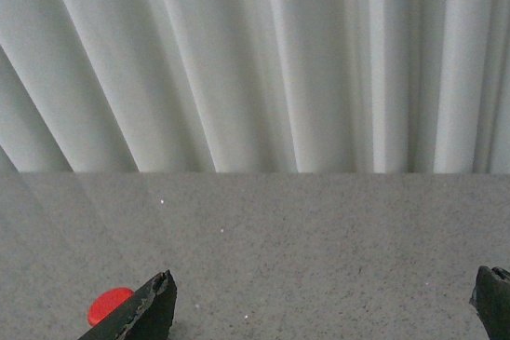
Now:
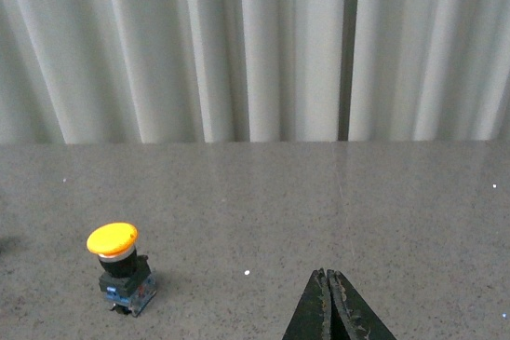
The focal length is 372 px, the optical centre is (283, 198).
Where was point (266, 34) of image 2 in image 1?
[479, 31]
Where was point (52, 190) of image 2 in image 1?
[213, 247]
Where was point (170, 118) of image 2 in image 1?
[334, 143]
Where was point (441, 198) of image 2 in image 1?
out of view
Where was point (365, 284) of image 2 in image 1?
out of view
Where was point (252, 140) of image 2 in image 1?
[439, 169]
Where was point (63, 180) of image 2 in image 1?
[223, 231]
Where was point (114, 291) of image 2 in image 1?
out of view
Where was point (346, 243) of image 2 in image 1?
out of view
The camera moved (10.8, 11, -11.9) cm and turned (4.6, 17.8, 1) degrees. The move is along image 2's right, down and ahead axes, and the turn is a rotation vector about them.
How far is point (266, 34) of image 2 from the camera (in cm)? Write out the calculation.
Match in image 1: (479, 31)
Lens distortion: small
Corrected for the turn = (479, 31) rotated by (-4.6, -17.8, -1) degrees = (343, 78)
Parallax in x = 343 - 266 = 77 px
Pixels from centre = 343 - 283 = 60 px
Depth = (focal length · move right - pixels from centre · move ahead) / parallax = (372 · 10.8 - 60 · (-11.9)) / 77 = (4017.6 - (-714)) / 77 = 4731.6 / 77 = 61.4 cm
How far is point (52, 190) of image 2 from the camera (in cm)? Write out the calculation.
Match in image 1: (213, 247)
Lens distortion: small
Corrected for the turn = (213, 247) rotated by (-4.6, -17.8, -1) degrees = (80, 288)
Parallax in y = 288 - 190 = 98 px
Pixels from centre = 288 - 198 = 90 px
Depth = (focal length · move down - pixels from centre · move ahead) / parallax = (372 · 11 - 90 · (-11.9)) / 98 = (4092 - (-1071)) / 98 = 5163 / 98 = 52.7 cm
